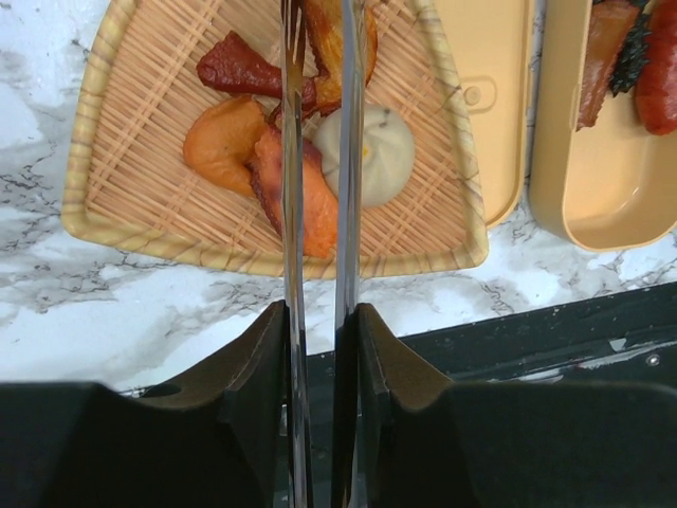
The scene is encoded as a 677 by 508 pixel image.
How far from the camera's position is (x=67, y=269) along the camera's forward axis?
0.845 feet

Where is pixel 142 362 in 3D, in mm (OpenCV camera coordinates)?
(-140, 72, 289)

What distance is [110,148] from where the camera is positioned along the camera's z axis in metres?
0.22

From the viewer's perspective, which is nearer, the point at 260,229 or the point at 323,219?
the point at 323,219

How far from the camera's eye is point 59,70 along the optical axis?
22.2cm

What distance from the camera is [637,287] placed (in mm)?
353

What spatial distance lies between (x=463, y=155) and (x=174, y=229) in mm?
169

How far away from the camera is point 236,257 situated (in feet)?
0.80

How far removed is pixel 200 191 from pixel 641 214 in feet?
1.02

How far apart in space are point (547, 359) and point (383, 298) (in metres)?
0.17

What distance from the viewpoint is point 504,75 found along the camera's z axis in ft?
0.86

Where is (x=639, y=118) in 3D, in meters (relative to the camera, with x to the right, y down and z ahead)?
(0.212, -0.100, 0.291)

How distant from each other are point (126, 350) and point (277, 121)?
0.614 feet

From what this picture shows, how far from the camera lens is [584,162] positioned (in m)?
0.30

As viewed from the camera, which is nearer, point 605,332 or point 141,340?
point 141,340

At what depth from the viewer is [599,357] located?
0.37m

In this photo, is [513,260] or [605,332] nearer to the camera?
[513,260]

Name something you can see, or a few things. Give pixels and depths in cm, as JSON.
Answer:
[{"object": "food", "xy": [223, 144], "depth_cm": 22.0}, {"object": "basket", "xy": [106, 229], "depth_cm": 21.6}, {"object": "woven tray", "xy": [83, 148], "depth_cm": 20.6}]
